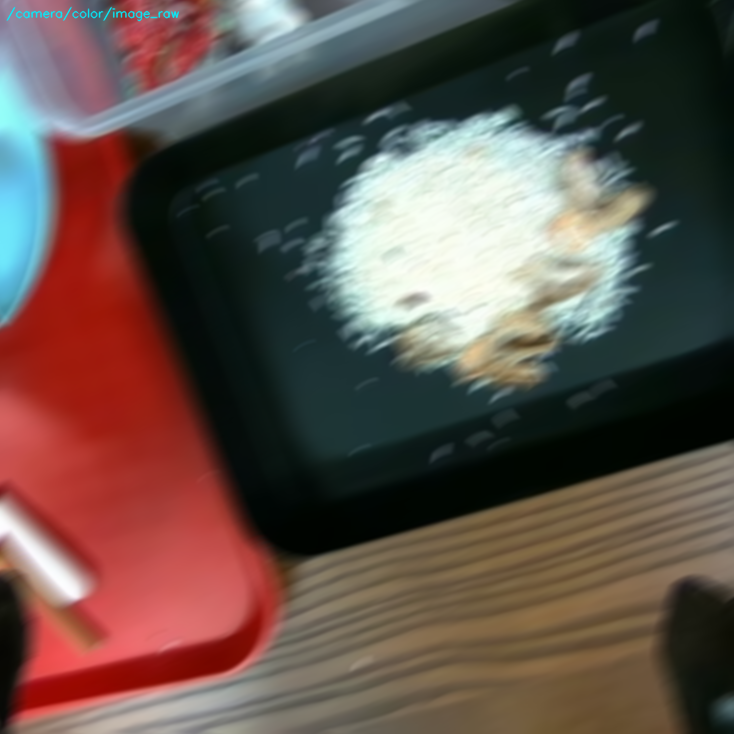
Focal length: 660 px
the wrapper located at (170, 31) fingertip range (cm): 23.9
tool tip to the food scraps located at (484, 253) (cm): 22.0
